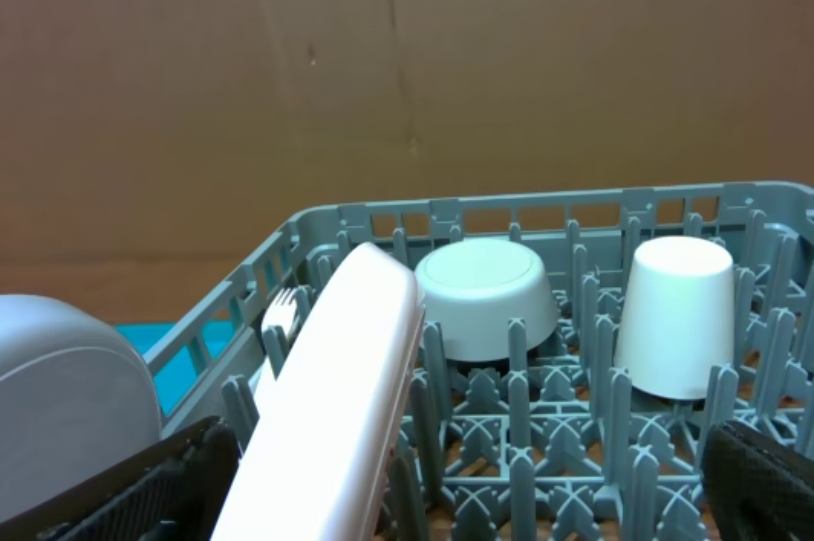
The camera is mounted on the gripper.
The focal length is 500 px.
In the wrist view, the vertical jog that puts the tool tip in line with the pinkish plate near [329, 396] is 0.7 centimeters up.
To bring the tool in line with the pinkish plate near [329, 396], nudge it left.
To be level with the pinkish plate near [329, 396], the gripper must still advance 0.5 centimeters.
